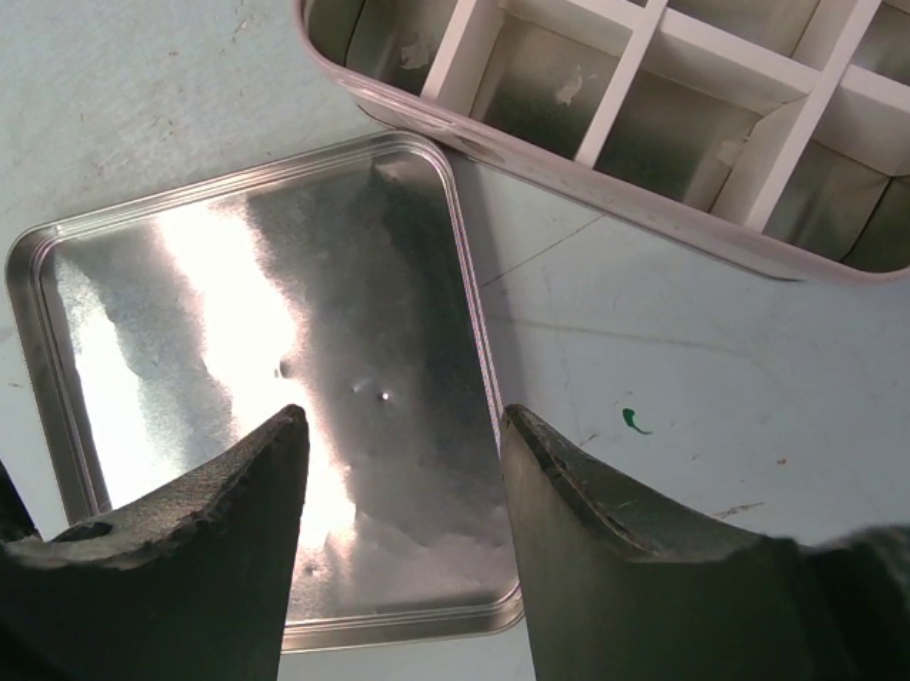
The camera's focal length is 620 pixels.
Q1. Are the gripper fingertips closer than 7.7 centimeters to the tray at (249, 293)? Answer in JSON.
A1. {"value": false}

